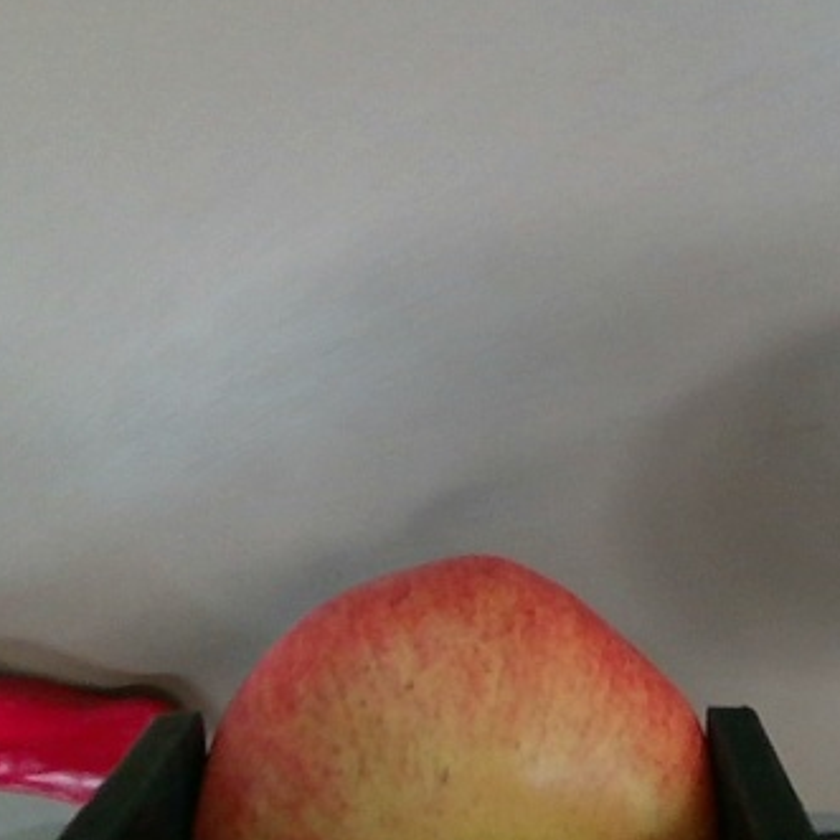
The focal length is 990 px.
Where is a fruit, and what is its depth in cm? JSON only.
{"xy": [455, 754], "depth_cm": 11.9}
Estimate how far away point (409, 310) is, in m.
0.236
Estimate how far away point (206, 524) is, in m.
0.267
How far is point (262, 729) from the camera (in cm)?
13.0
